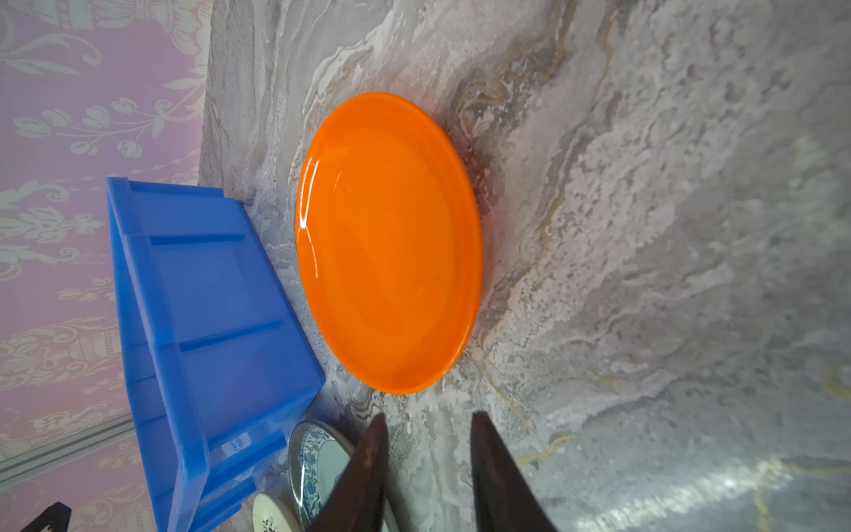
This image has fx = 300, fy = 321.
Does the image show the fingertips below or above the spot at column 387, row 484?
In the image, the fingertips are above the spot at column 387, row 484.
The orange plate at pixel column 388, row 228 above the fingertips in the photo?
Yes.
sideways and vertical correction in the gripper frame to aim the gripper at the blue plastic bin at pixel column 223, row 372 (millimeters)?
Shift 139 millimeters to the left and 70 millimeters down.
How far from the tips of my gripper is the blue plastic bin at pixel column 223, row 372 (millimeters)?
Close to 180 millimeters.
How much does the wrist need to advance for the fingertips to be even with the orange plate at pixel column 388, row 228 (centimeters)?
Roughly 10.1 centimeters.
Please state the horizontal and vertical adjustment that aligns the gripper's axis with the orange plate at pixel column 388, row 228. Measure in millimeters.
The alignment correction needed for the orange plate at pixel column 388, row 228 in gripper coordinates is 21 millimeters to the left and 25 millimeters up.
